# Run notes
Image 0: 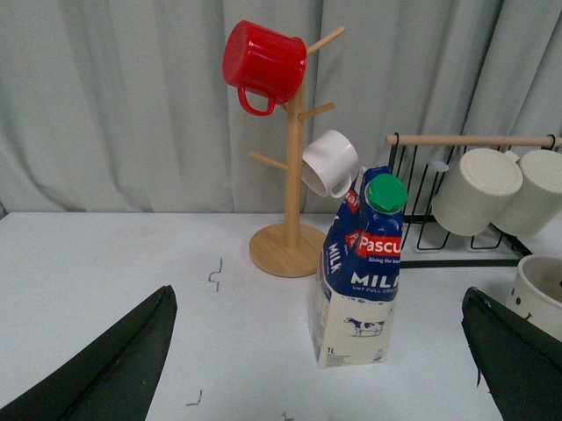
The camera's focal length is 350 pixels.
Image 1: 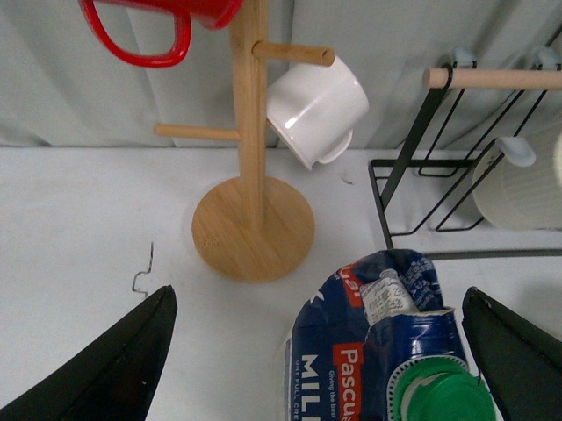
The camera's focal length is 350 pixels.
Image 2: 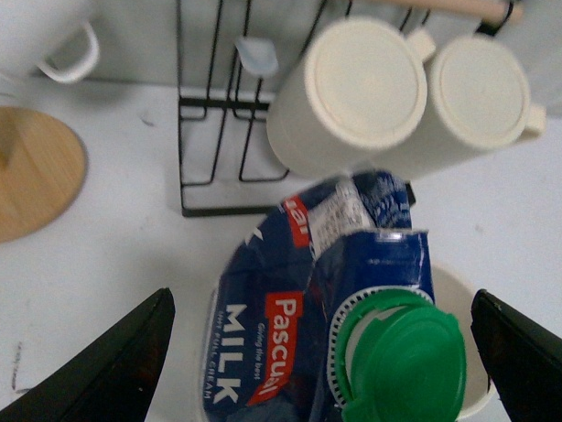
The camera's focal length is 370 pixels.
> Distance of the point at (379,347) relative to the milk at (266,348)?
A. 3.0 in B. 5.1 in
A
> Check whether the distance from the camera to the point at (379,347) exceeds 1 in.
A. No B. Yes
B
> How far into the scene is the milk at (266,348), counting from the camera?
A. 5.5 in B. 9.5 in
A
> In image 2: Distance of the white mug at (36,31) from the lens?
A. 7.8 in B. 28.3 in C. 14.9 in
A
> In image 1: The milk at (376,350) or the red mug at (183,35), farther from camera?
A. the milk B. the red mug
B
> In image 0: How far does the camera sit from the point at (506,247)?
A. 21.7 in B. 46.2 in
A
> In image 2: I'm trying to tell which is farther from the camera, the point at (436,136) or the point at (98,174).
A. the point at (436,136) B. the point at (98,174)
B
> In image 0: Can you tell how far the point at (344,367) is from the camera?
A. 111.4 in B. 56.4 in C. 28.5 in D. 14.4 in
D
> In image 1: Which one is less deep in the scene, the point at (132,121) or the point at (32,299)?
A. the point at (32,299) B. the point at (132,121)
A
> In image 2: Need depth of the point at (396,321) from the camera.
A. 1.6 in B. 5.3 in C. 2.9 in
C
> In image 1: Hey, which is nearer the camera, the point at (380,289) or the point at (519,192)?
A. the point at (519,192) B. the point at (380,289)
B
